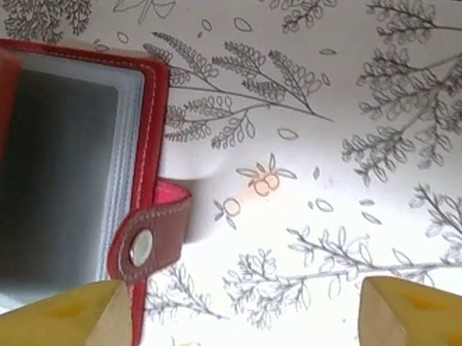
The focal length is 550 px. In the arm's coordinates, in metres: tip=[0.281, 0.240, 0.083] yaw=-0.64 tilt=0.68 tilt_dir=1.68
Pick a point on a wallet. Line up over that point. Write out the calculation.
Wallet: pixel (64, 207)
Going straight down, the gripper lands at: (361, 227)
Offset right in the picture ~ -0.099 m
Offset up in the picture ~ 0.002 m
Picture right, in the arm's axes = (cos(yaw), sin(yaw)) = (cos(-0.64), sin(-0.64)) = (0.802, -0.597)
Picture up, in the arm's axes = (-sin(yaw), cos(yaw)) = (0.597, 0.802)
Move = offset right * picture right + offset up * picture up = -0.099 * (0.802, -0.597) + 0.002 * (0.597, 0.802) = (-0.078, 0.061) m
Goal = tip + move = (0.281, 0.240) + (-0.078, 0.061) = (0.203, 0.301) m
Distance to move = sqrt((-0.078)**2 + 0.061**2) = 0.099 m
Lined up to begin with (within 0.02 m)? 0.099 >= 0.02, so no
